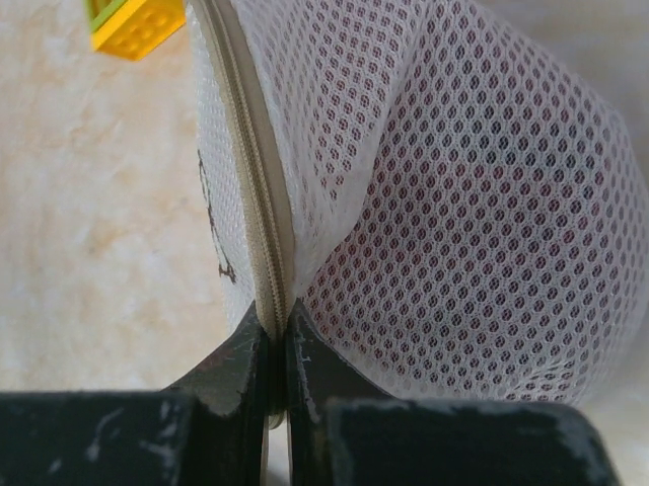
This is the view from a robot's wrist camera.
(1) What's the z-distance of point column 278, row 166 from the camera?
Solution: 4.1 in
(2) How far is point column 419, row 290 from where the picture was taken?
Solution: 5.7 in
(3) If you measured straight from point column 146, row 54 to point column 390, row 251 with a ruler, what would you get?
Solution: 9.5 in
(4) Kindly provide the distance between point column 134, row 107 and point column 500, row 85.
Solution: 10.0 in
(5) What distance is point column 146, row 54 from the camera at?
Solution: 11.4 in
